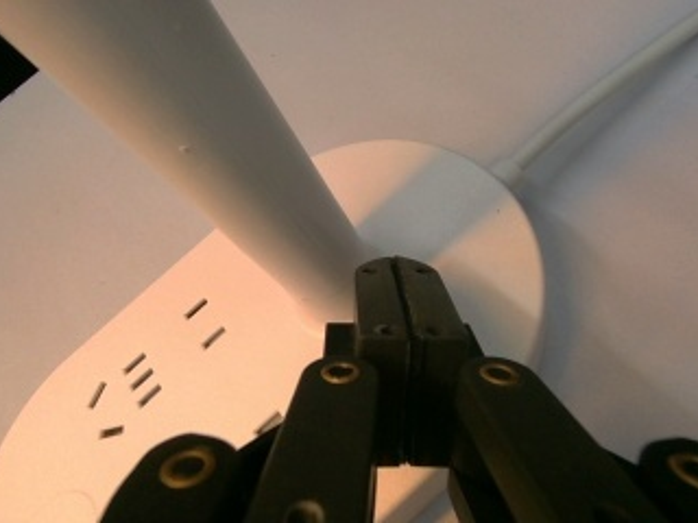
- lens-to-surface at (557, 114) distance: 0.156 meters.
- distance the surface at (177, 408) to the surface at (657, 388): 0.125 meters.
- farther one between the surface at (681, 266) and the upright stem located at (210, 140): The surface at (681, 266).
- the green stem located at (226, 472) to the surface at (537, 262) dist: Not in view.
